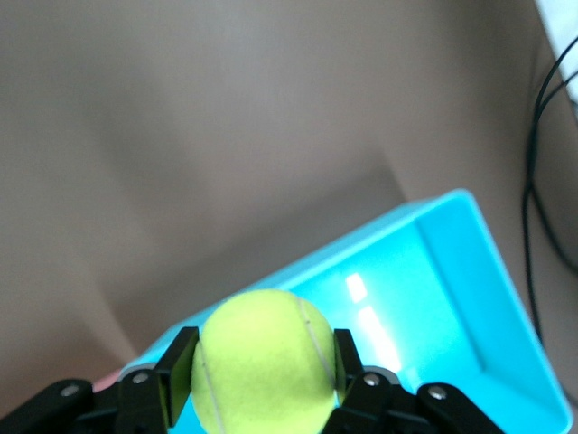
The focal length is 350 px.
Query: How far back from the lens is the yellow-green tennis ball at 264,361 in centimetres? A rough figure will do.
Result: 13
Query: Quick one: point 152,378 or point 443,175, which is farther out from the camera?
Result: point 443,175
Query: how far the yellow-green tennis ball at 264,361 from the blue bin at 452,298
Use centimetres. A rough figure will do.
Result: 32
